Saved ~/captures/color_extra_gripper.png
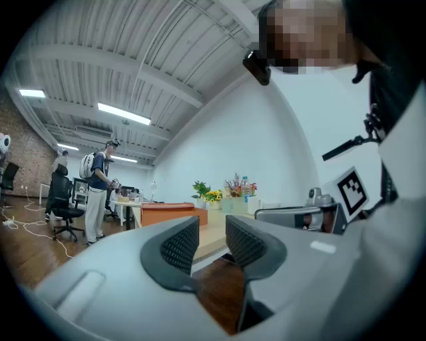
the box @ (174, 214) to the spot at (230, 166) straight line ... 1.18 m
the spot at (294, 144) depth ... 0.84 m
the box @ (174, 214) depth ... 0.32 m
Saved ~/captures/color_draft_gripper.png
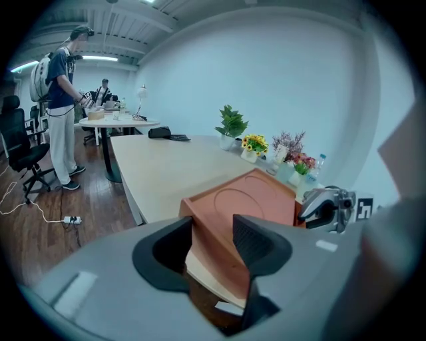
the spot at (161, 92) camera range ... 1.78 m
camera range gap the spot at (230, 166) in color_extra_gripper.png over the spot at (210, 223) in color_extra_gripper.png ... 1.03 m
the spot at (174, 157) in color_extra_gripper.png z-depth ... 2.86 m
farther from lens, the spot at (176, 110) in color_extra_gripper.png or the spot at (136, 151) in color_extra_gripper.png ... the spot at (136, 151) in color_extra_gripper.png
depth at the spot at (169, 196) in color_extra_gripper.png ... 2.79 m
